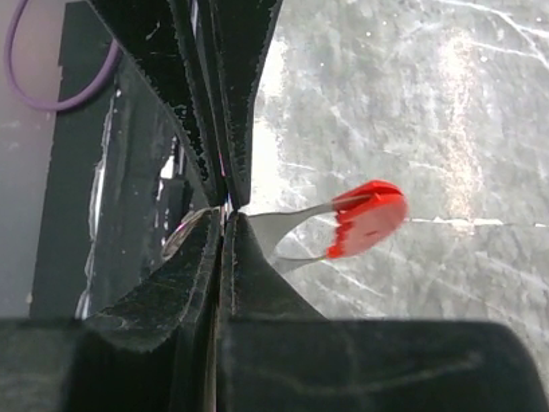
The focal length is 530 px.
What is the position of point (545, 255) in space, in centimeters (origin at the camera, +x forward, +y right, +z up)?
(37.5, 18.5, -3.3)

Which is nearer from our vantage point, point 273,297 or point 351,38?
point 273,297

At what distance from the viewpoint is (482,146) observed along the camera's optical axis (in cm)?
39.4

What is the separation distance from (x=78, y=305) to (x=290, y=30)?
0.948 feet

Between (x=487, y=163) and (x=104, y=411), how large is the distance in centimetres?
39.2

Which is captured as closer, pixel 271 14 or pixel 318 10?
pixel 271 14

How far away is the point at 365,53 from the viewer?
421 millimetres

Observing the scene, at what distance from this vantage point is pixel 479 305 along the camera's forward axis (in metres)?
0.379

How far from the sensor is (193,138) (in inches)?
4.68

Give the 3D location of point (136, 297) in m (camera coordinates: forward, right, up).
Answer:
(0.088, -0.023, -0.015)

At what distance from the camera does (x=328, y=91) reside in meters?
0.422

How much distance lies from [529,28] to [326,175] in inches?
7.44

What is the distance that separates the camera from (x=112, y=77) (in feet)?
1.502

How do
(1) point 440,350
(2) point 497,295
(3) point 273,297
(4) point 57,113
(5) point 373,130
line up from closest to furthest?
(1) point 440,350 → (3) point 273,297 → (2) point 497,295 → (5) point 373,130 → (4) point 57,113

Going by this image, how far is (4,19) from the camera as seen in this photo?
0.493 m

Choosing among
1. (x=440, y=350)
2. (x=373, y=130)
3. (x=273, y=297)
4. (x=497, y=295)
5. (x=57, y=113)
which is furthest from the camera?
(x=57, y=113)

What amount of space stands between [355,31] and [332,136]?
9.0 cm

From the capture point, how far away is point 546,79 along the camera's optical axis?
0.391 meters

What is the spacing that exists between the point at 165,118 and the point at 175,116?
0.344 metres

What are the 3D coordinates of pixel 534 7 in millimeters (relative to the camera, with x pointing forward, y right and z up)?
(400, 199, 152)

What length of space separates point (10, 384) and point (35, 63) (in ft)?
1.686

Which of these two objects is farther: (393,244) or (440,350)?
(393,244)

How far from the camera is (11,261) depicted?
0.451 metres
